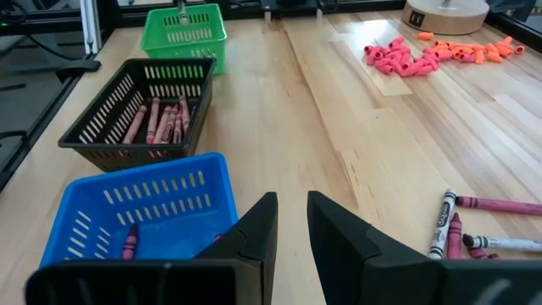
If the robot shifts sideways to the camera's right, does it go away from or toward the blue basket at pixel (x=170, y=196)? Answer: Away from.
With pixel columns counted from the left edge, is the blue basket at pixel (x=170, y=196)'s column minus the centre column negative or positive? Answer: Negative.
